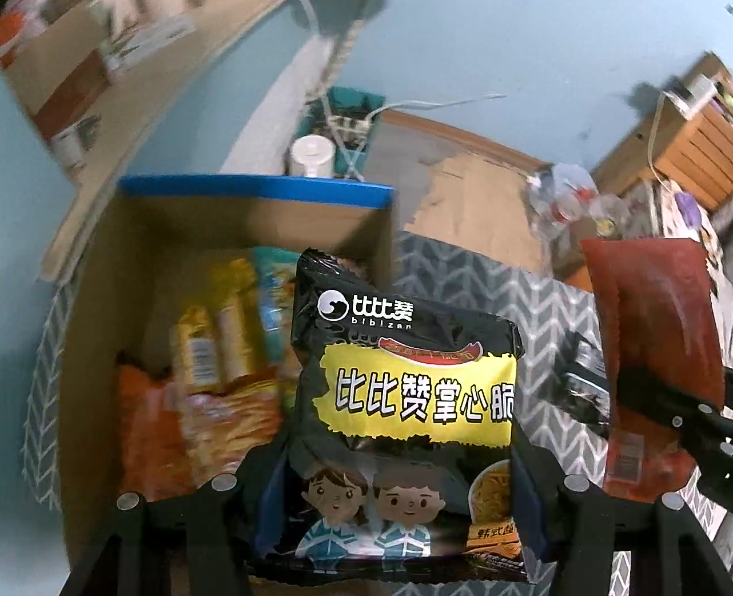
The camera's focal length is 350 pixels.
the black noodle-snack packet at (409,418) further than 20 centimetres from cam
=> No
checking depth order, the point at (611,142) or the cardboard box at (258,198) nearer the camera?
=> The cardboard box at (258,198)
If you measured straight from the cardboard box at (258,198) to the black noodle-snack packet at (409,418) with a ruler, what would you get (cm)? Don't use digits.
=> Twenty-one centimetres
